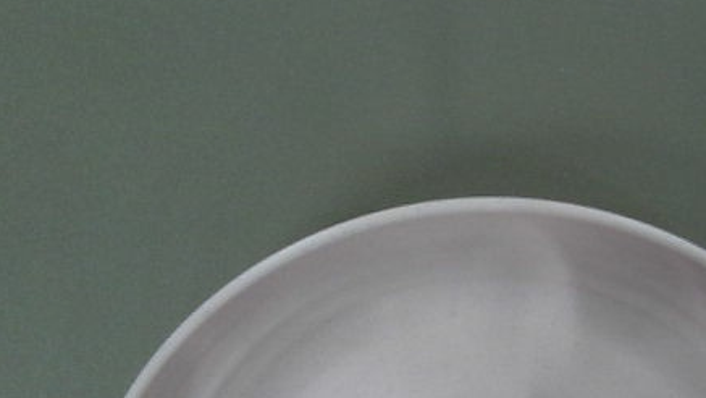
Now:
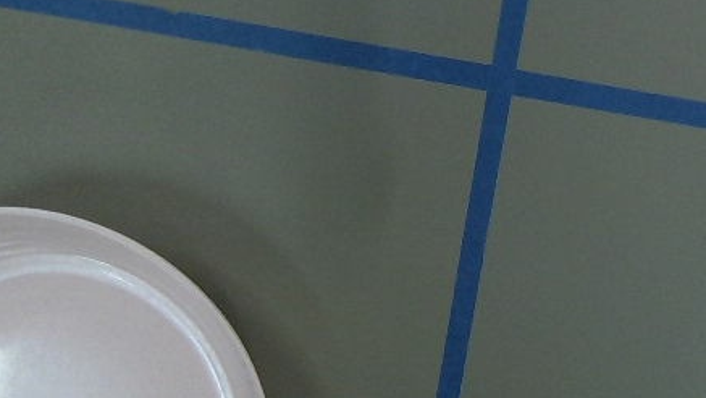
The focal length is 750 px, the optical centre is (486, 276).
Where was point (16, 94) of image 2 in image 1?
[343, 26]
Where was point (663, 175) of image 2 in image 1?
out of view
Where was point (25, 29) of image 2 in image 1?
out of view
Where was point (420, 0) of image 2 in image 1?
out of view
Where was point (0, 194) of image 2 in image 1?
[328, 199]
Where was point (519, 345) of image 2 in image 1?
out of view
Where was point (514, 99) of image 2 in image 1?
out of view
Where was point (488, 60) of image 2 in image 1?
out of view
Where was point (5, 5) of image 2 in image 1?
out of view
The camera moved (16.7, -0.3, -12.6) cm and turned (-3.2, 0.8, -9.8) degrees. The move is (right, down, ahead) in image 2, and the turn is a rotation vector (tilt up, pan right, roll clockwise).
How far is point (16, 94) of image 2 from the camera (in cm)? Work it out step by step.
Same point in image 1: (343, 26)
Lens distortion: small
With the camera's turn undone = (343, 26) rotated by (3.2, -0.8, 9.8) degrees = (378, -44)
Shift in x = 378 - 16 = 362 px
Pixels from centre = 378 - 486 = -108 px
Depth = (focal length * move right - pixels from centre * move ahead) / shift = (750 * 16.7 - (-108) * (-12.6)) / 362 = (12525 - 1360.8) / 362 = 11164.2 / 362 = 30.8 cm
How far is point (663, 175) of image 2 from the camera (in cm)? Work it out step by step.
Same point in image 1: out of view, so can't triangulate
Depth by eye ≈ 30.7 cm
